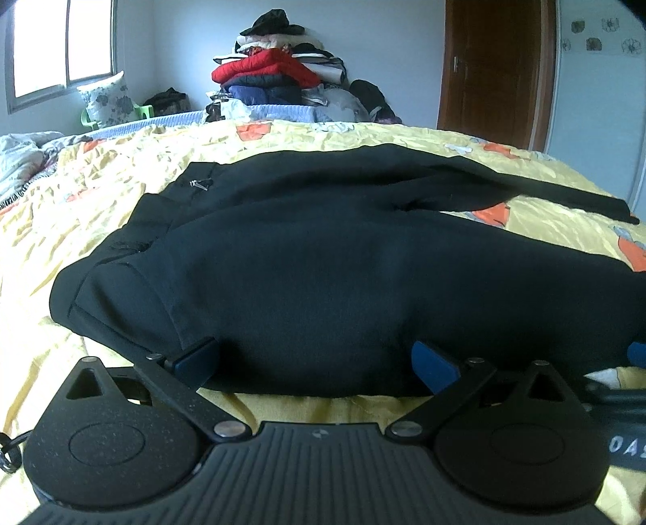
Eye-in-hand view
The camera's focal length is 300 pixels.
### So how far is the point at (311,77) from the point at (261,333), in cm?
The point at (311,77) and the point at (261,333) are 203.6 cm apart.

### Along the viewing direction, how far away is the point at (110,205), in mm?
Along the camera's viewing axis, the point at (110,205) is 306 mm out.

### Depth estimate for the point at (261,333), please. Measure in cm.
The distance between the lens and the point at (261,333) is 14.4 cm.

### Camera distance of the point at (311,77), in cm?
The point at (311,77) lies at roughly 170.0 cm from the camera.

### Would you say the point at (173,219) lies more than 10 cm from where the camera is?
yes

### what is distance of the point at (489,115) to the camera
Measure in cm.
The point at (489,115) sits 193.4 cm from the camera.

